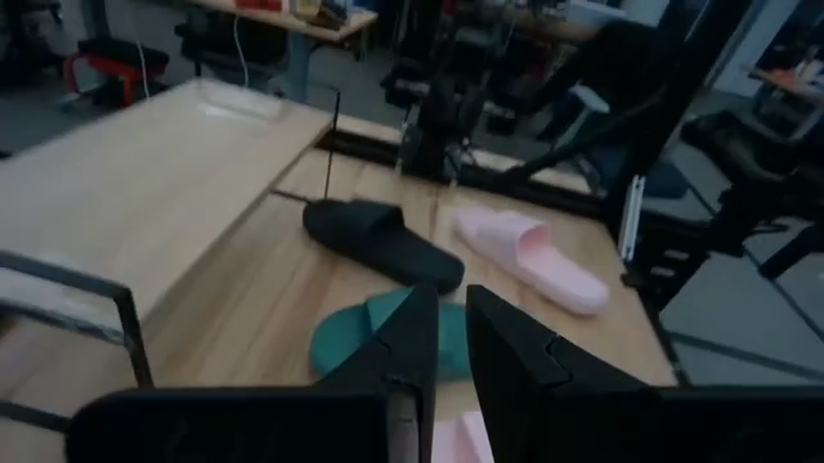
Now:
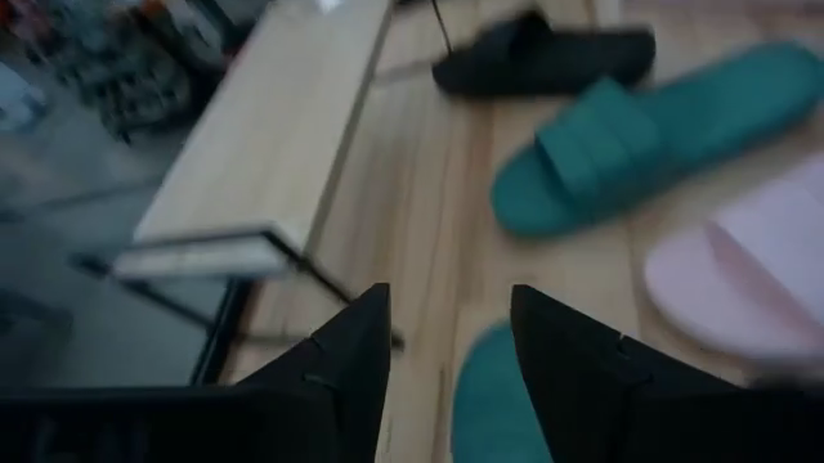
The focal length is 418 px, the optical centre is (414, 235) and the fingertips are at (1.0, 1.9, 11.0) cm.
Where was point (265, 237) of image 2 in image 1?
[114, 301]
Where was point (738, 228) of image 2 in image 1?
[473, 427]
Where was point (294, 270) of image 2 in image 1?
[123, 343]
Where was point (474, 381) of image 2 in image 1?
out of view
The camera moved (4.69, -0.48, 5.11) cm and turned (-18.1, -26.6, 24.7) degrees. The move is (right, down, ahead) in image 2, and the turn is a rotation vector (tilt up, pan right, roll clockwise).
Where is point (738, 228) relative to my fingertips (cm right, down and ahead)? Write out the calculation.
Same point in image 1: (473, 427)
Lens distortion: small, but the shift is too small to rely on once the turn is undone
Depth ≈ 25.3 cm
Right of the camera ≈ 19.9 cm
Down from the camera ≈ -0.4 cm
From the fingertips = (right, down, depth) - fingertips = (19.9, -0.4, 25.3) - (1.0, 1.9, 11.0) = (18.9, -2.3, 14.3) cm
Between the fingers? no
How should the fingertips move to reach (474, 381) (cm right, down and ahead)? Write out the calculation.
Same point in image 1: out of view, so can't triangulate
Depth ≈ 29.7 cm
Right of the camera = (x - centre x) × depth / focal length = (474 - 414) × 29.7 / 418 = 4.3 cm
Down from the camera = (y - centre y) × depth / focal length = (381 - 235) × 29.7 / 418 = 10.4 cm
From the fingertips = (right, down, depth) - fingertips = (4.3, 10.4, 29.7) - (1.0, 1.9, 11.0) = (3.3, 8.5, 18.7) cm
Between the fingers? no
